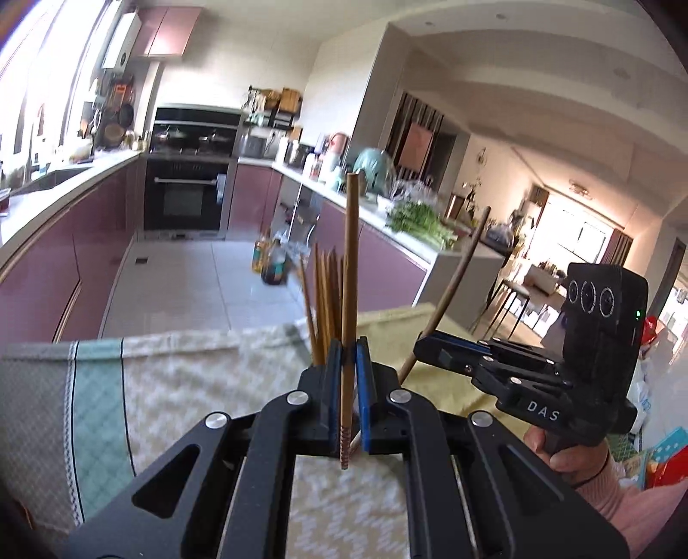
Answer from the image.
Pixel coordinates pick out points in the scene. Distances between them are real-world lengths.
How far would I have to move to get from the spot at (219, 307) to the spot at (137, 226) in a straight line?
1.23 m
Distance of the spot at (406, 168) relative to the spot at (121, 246)?
3.71 m
How far from the spot at (418, 386) is the spot at (261, 354)?
0.25 m
Depth of the spot at (418, 386) from the viewer?
0.39 m
If you measured from the camera, how much farther would the spot at (137, 226) be than the spot at (261, 354)?
1.38 m
please estimate depth for the spot at (406, 168)
3.69 m
Need to know the nearer one: the spot at (121, 246) or the spot at (324, 84).
the spot at (121, 246)
Find the distance between the spot at (219, 307) and the camera.
1.52 m
